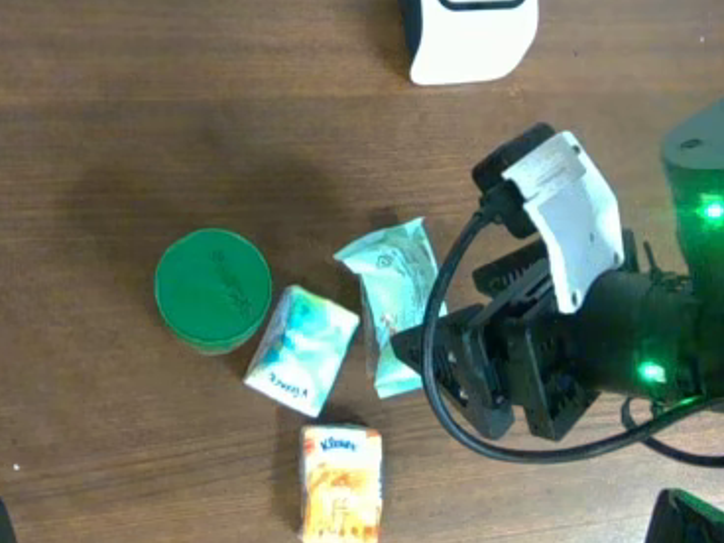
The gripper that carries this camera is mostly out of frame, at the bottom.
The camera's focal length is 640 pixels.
Q1. how far are the fingertips from the green screw lid at 213,284 (cm)?
A1. 27.9 centimetres

Q2. Camera view: the teal packet at 388,256 left or right of the gripper?
A2. right

Q3. From the tips of the fingers, how far forward along the approach axis is the teal packet at 388,256 (cm)?
A3. 32.1 centimetres

